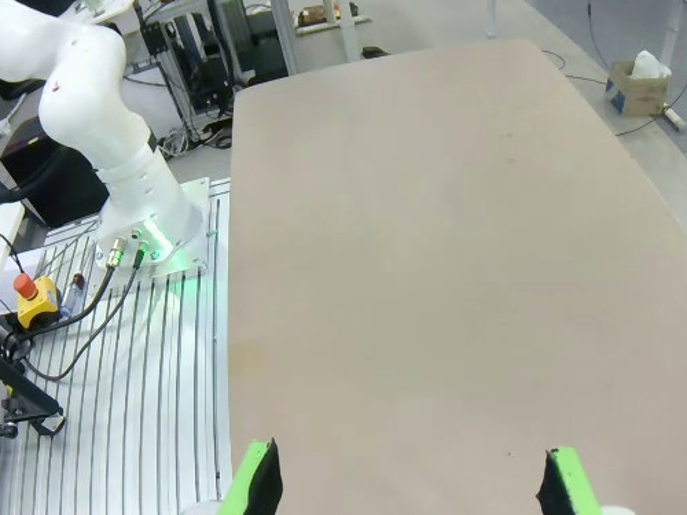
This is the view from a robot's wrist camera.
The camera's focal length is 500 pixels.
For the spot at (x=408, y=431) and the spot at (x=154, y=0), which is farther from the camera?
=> the spot at (x=154, y=0)
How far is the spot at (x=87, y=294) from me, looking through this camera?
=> 0.835 m
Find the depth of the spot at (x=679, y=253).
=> 0.520 m
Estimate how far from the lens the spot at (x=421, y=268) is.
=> 0.576 m
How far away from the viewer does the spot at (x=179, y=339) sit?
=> 0.751 m
